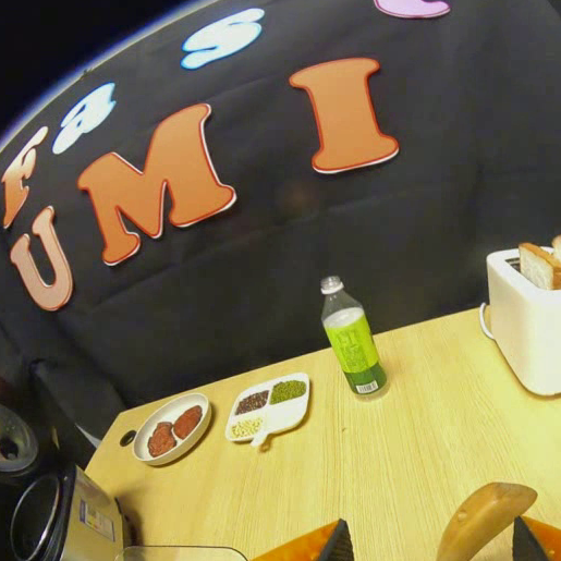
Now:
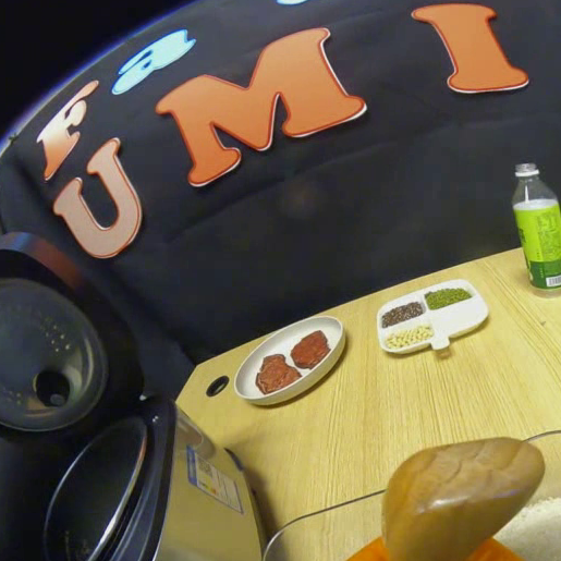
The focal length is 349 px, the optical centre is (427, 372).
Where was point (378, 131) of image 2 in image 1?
[249, 220]
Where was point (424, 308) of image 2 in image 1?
[267, 400]
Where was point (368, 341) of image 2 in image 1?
[223, 424]
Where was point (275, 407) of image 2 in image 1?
[157, 467]
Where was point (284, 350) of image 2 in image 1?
[172, 418]
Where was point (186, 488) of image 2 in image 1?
[78, 524]
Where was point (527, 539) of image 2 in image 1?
out of view
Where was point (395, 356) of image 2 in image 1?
[235, 442]
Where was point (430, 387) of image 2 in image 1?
[246, 474]
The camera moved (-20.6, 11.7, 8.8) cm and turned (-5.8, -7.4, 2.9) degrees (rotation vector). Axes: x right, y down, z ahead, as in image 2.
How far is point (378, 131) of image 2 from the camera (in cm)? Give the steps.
Match in image 1: (249, 220)
Lens distortion: too large to triangulate
Depth ~ 47.8 cm
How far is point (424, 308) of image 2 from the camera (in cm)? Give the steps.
Match in image 1: (267, 400)
Lens distortion: too large to triangulate
Depth ~ 53.1 cm
